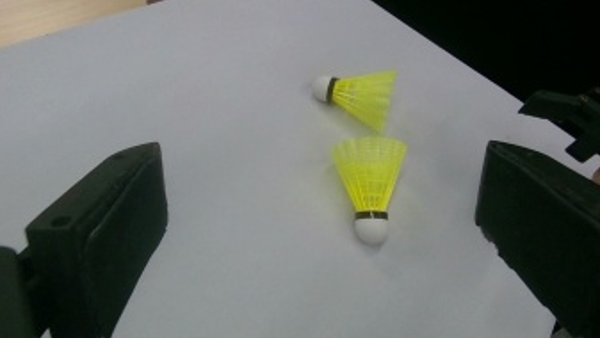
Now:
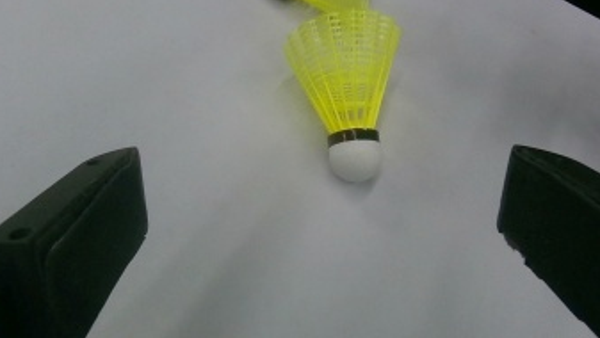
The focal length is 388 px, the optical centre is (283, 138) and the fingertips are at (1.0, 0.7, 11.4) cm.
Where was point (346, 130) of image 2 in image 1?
[367, 211]
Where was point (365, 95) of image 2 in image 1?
[381, 189]
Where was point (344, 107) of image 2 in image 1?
[367, 196]
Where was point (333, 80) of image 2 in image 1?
[362, 179]
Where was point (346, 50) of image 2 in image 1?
[372, 161]
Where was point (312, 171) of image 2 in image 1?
[342, 234]
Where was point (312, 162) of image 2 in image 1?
[342, 228]
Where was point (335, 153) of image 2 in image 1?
[359, 224]
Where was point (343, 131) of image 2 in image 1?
[365, 211]
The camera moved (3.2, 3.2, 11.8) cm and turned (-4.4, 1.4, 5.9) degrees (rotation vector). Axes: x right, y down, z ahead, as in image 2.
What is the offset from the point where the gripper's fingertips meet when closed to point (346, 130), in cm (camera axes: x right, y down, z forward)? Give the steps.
Same point in image 1: (367, 211)
Lens distortion: small
Corrected for the turn = (367, 211) rotated by (4.4, -1.4, -5.9) degrees = (362, 172)
Parallax in y = 172 - 130 = 42 px
Pixels from centre = 172 - 138 = 34 px
Depth = (focal length * move down - pixels from centre * move ahead) / parallax = (388 * 3.2 - 34 * 11.8) / 42 = (1241.6 - 401.2) / 42 = 840.4 / 42 = 20.0 cm
Right of the camera = (x - centre x) * depth / focal length = (346 - 283) * 20.0 / 388 = 3.2 cm
Down from the camera = (y - centre y) * depth / focal length = (130 - 138) * 20.0 / 388 = -0.4 cm
Offset = (right, down, depth) - fingertips = (3.2, -0.4, 20.0) - (1.0, 0.7, 11.4) = (2.2, -1.1, 8.6) cm
Would closing now pinch that exact spot? no
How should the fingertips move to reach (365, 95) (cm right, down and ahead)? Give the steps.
Same point in image 1: (381, 189)
Lens distortion: small
Corrected for the turn = (381, 189) rotated by (4.4, -1.4, -5.9) degrees = (374, 149)
Parallax in y = 149 - 95 = 54 px
Pixels from centre = 149 - 138 = 11 px
Depth = (focal length * move down - pixels from centre * move ahead) / parallax = (388 * 3.2 - 11 * 11.8) / 54 = (1241.6 - 129.8) / 54 = 1111.8 / 54 = 20.6 cm
Right of the camera = (x - centre x) * depth / focal length = (365 - 283) * 20.6 / 388 = 4.4 cm
Down from the camera = (y - centre y) * depth / focal length = (95 - 138) * 20.6 / 388 = -2.3 cm
Offset = (right, down, depth) - fingertips = (4.4, -2.3, 20.6) - (1.0, 0.7, 11.4) = (3.4, -3.0, 9.2) cm
Would closing now pinch that exact spot? no
